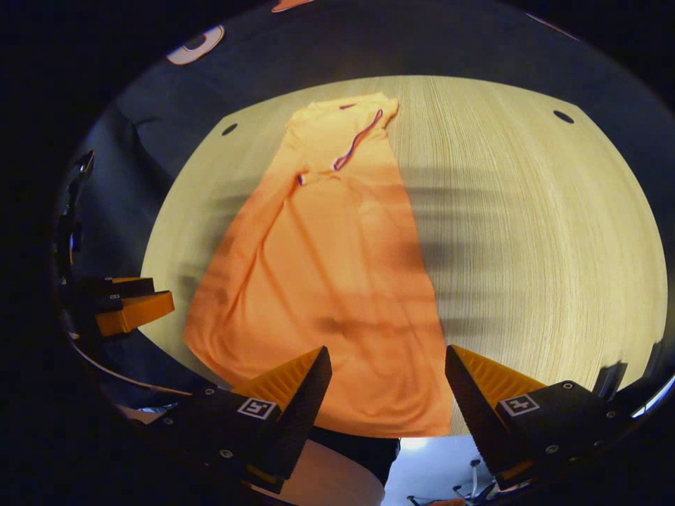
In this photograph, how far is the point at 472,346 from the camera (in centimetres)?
16.4

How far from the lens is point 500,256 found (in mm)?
183

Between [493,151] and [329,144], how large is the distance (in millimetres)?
231

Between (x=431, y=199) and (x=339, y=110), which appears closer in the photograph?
(x=431, y=199)

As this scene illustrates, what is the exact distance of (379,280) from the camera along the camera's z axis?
211 mm

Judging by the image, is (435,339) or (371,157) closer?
(435,339)

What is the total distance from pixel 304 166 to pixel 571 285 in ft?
1.193

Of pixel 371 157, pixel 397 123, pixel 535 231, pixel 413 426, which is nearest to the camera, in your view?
pixel 413 426

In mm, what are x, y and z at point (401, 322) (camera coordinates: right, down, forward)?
(56, 72, 189)

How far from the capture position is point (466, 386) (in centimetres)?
8.2

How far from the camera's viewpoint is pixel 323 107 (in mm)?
385

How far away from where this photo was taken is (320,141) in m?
0.297

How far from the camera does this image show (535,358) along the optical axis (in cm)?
13.3

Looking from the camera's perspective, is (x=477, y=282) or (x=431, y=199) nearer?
(x=477, y=282)

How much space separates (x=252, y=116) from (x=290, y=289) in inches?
22.60

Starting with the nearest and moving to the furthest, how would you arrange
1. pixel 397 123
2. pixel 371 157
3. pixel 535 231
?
pixel 535 231
pixel 371 157
pixel 397 123

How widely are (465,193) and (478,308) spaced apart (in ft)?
0.479

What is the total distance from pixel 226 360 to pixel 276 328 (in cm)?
9.4

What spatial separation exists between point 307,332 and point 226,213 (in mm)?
254

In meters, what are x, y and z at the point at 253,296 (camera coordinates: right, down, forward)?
(-0.097, 0.055, 0.241)

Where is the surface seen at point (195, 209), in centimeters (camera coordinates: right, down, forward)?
(-28.9, -9.7, 38.1)

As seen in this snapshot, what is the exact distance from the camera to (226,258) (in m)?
0.275

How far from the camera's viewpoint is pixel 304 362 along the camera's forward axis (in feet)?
0.418
